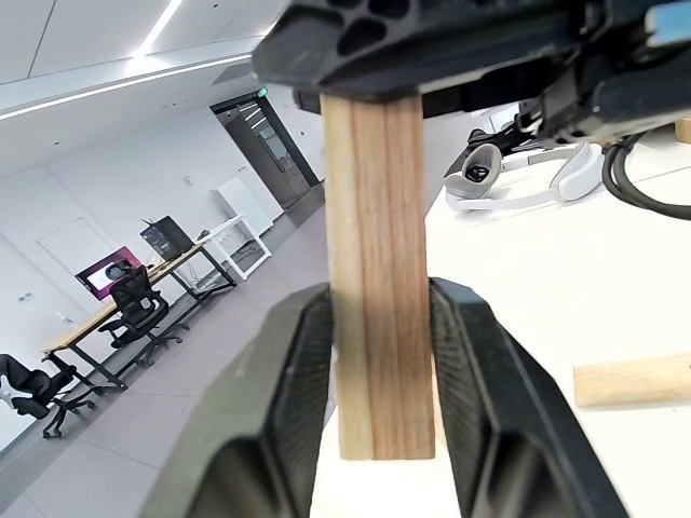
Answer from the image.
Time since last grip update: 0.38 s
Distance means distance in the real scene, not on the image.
- Give me the direct distance from point (473, 473) to point (477, 161). Tell me briefly.
- Straight-line distance, point (473, 473) to point (477, 161): 786 millimeters.
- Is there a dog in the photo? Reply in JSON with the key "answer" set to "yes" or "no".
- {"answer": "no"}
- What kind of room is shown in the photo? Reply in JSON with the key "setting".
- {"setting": "office or lab"}
- Assess if point (377, 436) is at a larger distance from the camera than point (473, 473).
- Yep.
- how much behind point (458, 331) is point (477, 161)
Use a full sentence.
- Depth-wise, point (477, 161) exceeds point (458, 331) by 682 millimeters.
- what is distance between point (377, 436) and the gripped wooden leg @ (378, 270)
Use a full sentence.
- The real-world distance between point (377, 436) and the gripped wooden leg @ (378, 270) is approximately 50 millimeters.
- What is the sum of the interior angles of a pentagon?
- The interior angles of a pentagon add up to 540 degrees.
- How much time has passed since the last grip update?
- 0.38 s
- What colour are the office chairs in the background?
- Black
